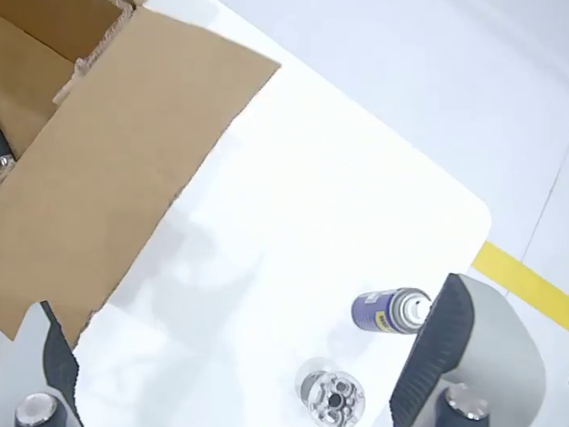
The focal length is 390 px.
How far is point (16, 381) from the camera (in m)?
0.091
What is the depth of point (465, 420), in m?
0.070
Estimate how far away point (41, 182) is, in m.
0.242
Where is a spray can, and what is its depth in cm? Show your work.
Pixel: (394, 311)
Opposite edges: (390, 289), (390, 332)
Apparent size = 332 − 289 = 43 px
Actual size ≈ 4.1 cm
Distance = focal length × actual size / apparent size = 390 × 4.1 / 43 = 37.2 cm
